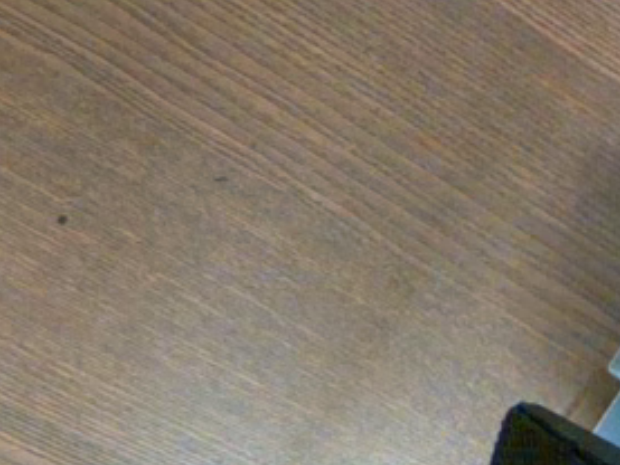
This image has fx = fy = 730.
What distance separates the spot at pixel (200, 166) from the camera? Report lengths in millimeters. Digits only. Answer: 280
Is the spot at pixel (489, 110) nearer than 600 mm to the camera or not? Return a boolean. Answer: True
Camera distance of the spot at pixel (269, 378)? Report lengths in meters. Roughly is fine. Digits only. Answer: 0.31
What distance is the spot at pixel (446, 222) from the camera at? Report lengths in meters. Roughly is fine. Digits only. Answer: 0.31
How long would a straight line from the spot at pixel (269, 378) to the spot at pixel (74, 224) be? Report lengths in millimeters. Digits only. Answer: 102
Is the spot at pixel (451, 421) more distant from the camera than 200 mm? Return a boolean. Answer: True
